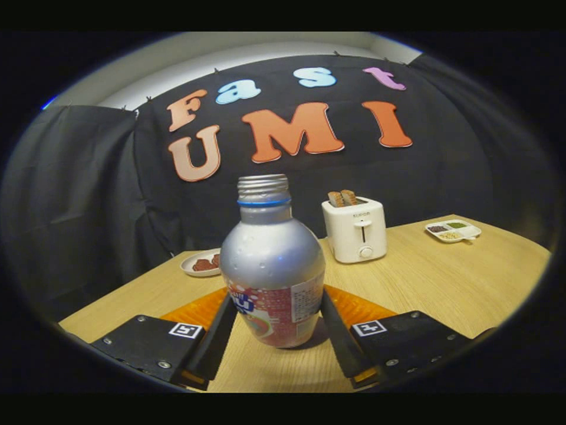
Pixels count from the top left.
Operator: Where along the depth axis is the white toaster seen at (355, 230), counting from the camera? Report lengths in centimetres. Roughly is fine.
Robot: 44cm, roughly.
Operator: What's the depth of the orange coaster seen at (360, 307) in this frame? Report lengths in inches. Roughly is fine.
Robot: Close to 4in.
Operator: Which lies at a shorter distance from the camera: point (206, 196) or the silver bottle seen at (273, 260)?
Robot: The silver bottle seen at (273, 260), I think.
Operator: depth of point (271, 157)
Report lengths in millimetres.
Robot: About 841mm.
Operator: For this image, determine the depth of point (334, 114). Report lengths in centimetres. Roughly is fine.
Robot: 73cm or so.
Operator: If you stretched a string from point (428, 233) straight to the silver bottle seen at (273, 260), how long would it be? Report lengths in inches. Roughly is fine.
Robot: Close to 24in.
